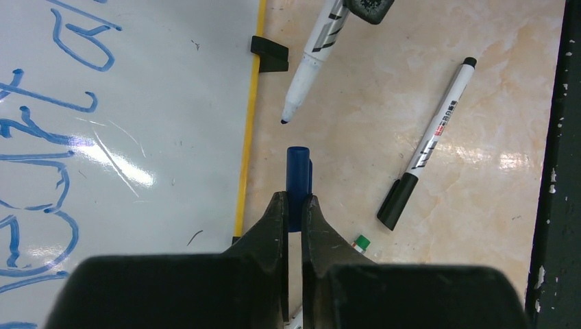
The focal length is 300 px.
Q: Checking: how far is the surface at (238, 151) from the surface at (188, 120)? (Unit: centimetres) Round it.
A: 4 cm
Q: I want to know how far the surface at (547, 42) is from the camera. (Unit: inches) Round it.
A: 9 in
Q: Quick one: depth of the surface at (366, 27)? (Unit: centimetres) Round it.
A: 25 cm
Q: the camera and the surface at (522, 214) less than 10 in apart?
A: Yep
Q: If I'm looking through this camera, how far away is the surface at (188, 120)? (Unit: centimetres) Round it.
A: 20 cm
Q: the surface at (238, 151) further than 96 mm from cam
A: Yep
